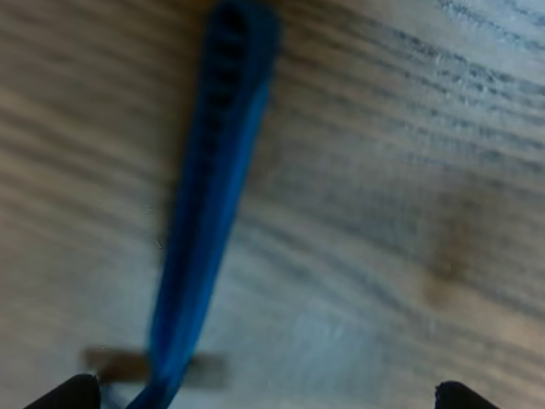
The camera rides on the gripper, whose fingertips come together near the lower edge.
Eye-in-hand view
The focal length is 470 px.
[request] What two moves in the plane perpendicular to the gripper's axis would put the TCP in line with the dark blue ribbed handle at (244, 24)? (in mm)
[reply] 4 mm left; 69 mm up
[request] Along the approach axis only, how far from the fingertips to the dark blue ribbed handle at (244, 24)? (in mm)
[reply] 20 mm
